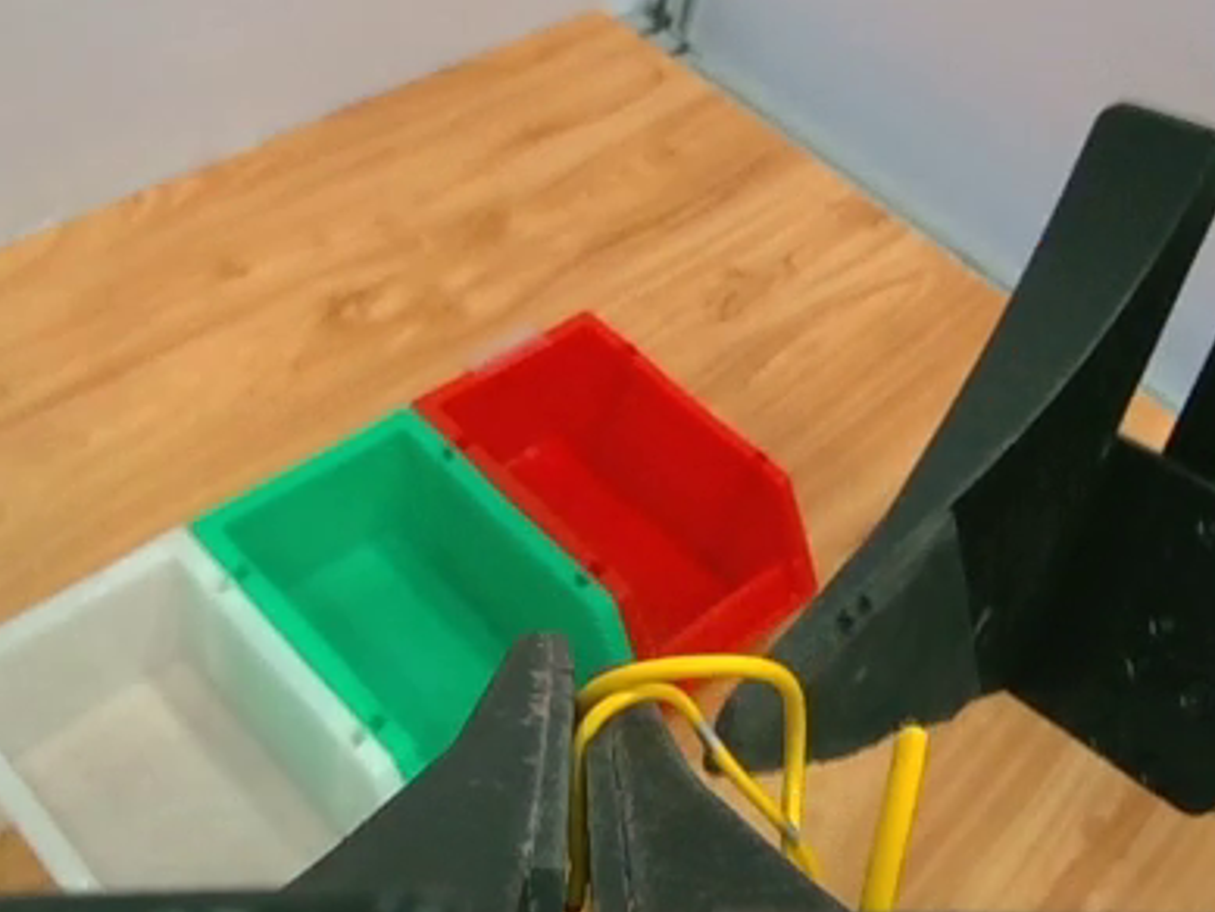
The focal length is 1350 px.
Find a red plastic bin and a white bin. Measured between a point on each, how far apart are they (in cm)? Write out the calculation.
Red plastic bin: pixel (648, 488), depth ≈ 70.9 cm
White bin: pixel (170, 760), depth ≈ 58.2 cm
Offset across the image ≈ 24.4 cm
Depth offset = 70.9 − 58.2 = 12.7 cm
Distance = √(offset across the image² + depth offset²) = √(24.4² + 12.7²) = 27.5 cm
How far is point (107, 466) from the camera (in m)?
0.676
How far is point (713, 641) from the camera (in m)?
0.627
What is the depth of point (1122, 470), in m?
0.217
